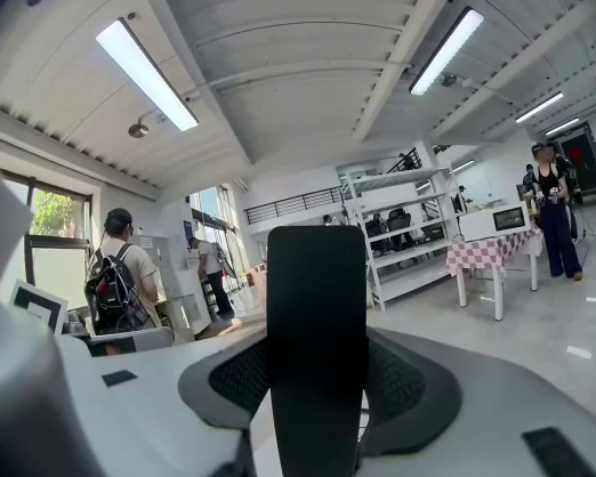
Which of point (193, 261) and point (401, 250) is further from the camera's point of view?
point (193, 261)

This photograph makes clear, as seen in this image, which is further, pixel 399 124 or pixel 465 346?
pixel 399 124

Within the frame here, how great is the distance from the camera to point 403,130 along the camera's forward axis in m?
2.70

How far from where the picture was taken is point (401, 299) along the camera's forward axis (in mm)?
2125

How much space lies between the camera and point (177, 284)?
92.09 inches

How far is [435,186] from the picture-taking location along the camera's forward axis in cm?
265.2

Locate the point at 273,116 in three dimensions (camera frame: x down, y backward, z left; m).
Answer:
(-1.579, -2.022, 0.350)

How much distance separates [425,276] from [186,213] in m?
4.93

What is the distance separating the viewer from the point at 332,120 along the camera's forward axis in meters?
2.30

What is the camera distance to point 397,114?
223.5cm

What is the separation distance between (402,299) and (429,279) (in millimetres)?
512

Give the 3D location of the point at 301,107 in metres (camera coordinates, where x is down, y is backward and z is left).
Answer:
(-1.688, -1.958, -0.012)

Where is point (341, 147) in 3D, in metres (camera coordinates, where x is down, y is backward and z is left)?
(-1.591, -2.766, -0.731)

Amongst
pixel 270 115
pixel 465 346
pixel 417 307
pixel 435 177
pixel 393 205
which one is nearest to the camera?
pixel 465 346

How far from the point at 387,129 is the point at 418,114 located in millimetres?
617

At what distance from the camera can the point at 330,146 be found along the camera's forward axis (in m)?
2.77

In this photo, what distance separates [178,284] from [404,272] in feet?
12.16

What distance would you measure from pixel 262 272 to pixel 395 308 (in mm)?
5421

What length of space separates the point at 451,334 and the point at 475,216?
1.10 metres

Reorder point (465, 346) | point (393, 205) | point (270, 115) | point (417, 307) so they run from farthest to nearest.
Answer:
point (393, 205) → point (270, 115) → point (417, 307) → point (465, 346)

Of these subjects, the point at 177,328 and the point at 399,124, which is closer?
the point at 177,328

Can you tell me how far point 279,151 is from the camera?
108.58 inches

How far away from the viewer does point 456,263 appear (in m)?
1.33
